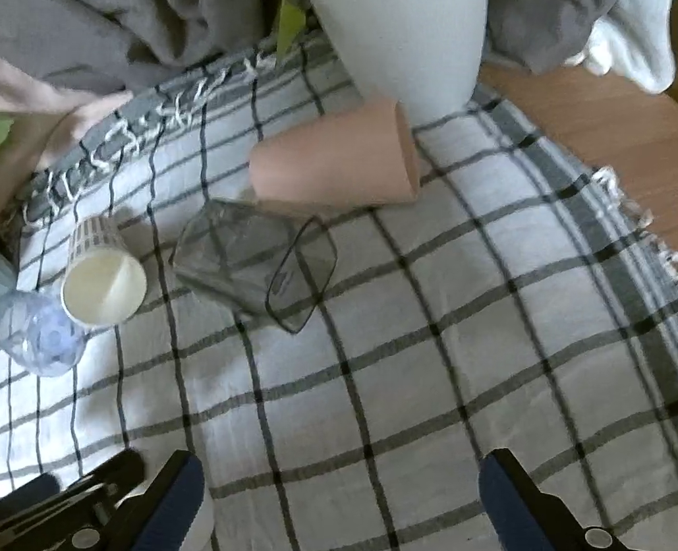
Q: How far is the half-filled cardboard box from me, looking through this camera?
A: I don't see any half-filled cardboard box in this image.
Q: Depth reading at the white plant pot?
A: Relative to the camera, the white plant pot sits at a depth of 23.7 centimeters.
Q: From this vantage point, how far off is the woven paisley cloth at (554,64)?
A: This image doesn't seem to have a woven paisley cloth in it.
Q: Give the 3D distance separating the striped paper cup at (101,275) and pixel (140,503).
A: The real-world distance between the striped paper cup at (101,275) and pixel (140,503) is approximately 25.3 centimeters.
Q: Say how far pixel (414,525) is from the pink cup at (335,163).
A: The straight-line distance between pixel (414,525) and the pink cup at (335,163) is 21.9 centimeters.
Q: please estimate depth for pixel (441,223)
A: In camera coordinates, pixel (441,223) has a depth of 27.5 centimeters.
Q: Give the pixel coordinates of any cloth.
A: (368,420)
